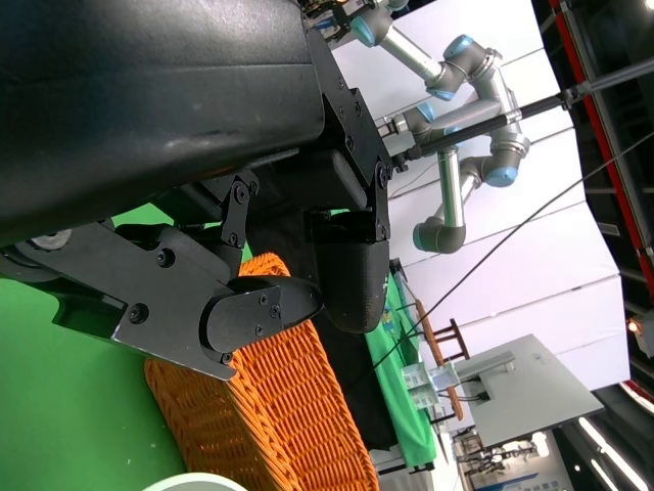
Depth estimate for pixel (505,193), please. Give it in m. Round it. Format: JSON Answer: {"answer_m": 1.91}
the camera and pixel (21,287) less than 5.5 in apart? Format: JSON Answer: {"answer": false}
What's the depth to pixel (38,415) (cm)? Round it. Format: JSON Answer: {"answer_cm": 21}
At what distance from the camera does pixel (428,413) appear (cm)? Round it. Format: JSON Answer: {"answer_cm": 97}
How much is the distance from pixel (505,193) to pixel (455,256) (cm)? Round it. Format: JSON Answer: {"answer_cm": 39}
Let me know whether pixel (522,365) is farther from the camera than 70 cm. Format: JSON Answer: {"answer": true}
